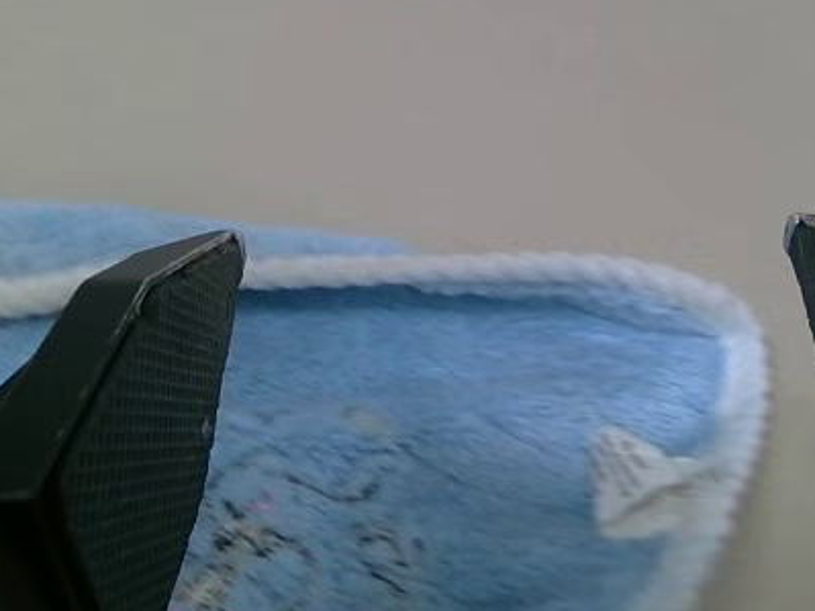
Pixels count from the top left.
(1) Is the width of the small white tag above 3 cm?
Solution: No.
